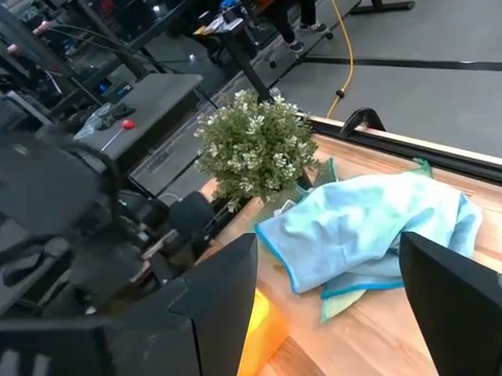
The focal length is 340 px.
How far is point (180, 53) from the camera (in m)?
3.56
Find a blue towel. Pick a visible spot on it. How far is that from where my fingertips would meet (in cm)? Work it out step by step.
Where the fingertips would meet: at (332, 246), depth ≈ 10.9 cm
Blue towel: at (332, 239), depth ≈ 46.6 cm
Ahead = object depth - fingertip depth = 46.6 - 10.9 = 35.7 cm
Right of the fingertips ≈ 3.5 cm
Down from the fingertips ≈ 5.1 cm
Total distance = √(ahead² + right² + down²) = √(35.7² + 3.5² + 5.1²) = 36.2 cm
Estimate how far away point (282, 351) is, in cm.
44.1
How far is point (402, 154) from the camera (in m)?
0.56
